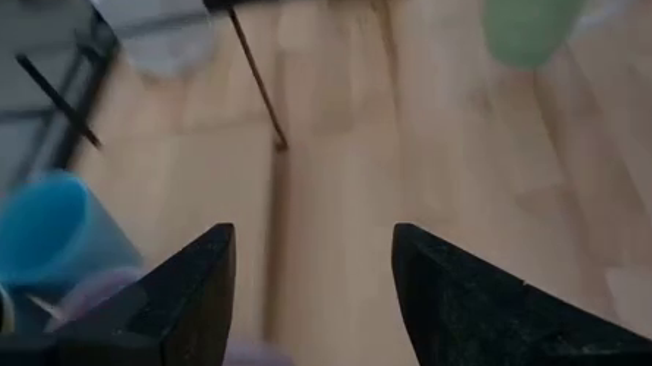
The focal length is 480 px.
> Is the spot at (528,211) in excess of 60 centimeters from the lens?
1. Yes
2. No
2
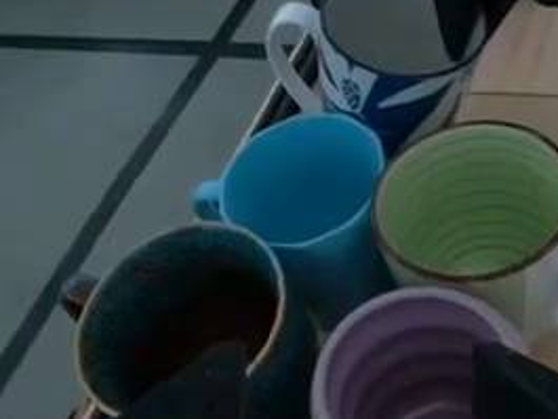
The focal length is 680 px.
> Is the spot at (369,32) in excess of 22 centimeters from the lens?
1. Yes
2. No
1
